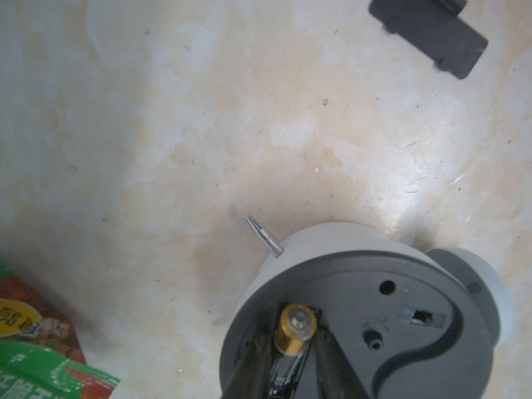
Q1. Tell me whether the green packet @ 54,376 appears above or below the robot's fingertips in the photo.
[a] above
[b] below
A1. b

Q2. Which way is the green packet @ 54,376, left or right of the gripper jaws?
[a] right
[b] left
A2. b

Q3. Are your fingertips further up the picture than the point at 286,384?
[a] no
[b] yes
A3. b

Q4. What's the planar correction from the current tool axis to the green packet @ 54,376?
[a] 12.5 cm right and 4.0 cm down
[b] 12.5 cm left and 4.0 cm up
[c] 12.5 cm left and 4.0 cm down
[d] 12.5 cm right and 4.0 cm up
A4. c

